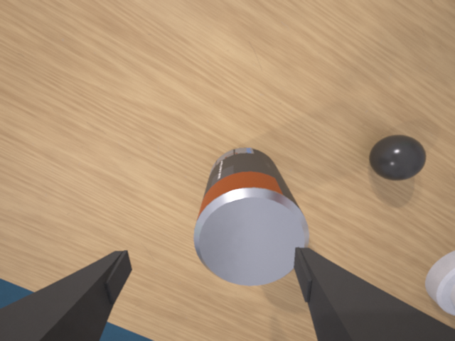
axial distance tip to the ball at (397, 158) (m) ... 0.12
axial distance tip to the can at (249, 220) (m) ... 0.04
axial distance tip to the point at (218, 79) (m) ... 0.16
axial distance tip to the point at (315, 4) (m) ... 0.16
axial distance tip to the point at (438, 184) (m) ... 0.15
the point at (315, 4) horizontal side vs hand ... right
